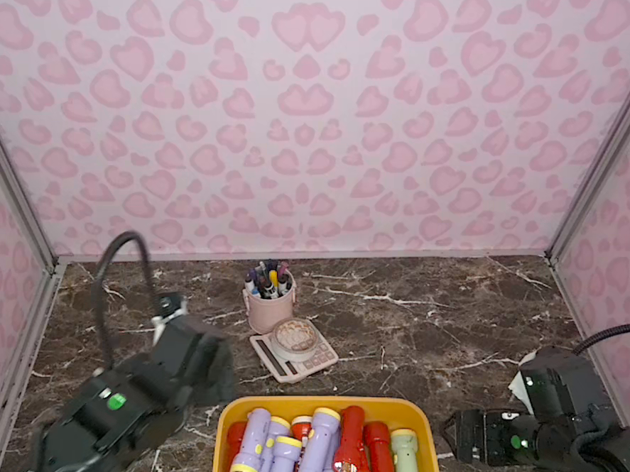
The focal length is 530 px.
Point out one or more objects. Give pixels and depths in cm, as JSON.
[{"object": "pink metal pen bucket", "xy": [267, 317], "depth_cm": 106.6}]
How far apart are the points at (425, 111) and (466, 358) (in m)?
0.483
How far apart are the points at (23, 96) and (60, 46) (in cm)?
12.5
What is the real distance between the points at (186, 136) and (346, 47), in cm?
33.9
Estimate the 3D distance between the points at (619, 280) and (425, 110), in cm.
51.9
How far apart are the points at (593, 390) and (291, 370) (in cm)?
55.5
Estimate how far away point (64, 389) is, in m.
1.019
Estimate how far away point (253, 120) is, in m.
1.014
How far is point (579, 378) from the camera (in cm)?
53.4
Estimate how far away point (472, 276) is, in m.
1.193
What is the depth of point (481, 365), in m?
1.040
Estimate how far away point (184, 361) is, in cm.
52.9
